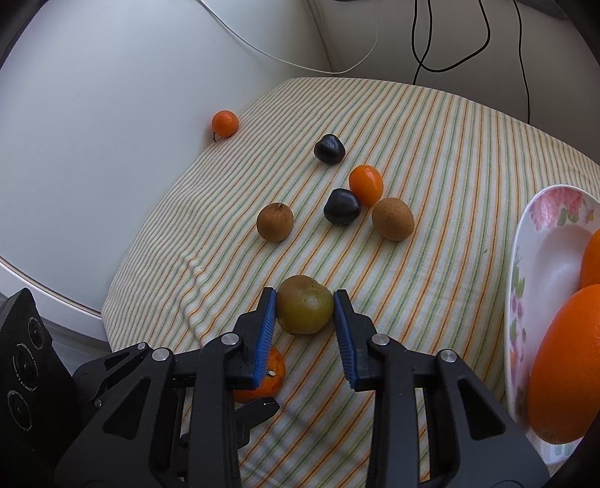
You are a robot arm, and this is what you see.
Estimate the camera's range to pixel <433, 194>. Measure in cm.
~14.3 cm.
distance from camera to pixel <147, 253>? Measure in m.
~0.210 m.
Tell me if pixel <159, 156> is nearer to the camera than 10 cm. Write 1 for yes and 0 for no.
0
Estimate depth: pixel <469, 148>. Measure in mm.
~151 mm.
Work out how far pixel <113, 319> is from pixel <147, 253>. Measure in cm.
~9.4 cm.
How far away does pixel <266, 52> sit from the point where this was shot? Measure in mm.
~278 mm.
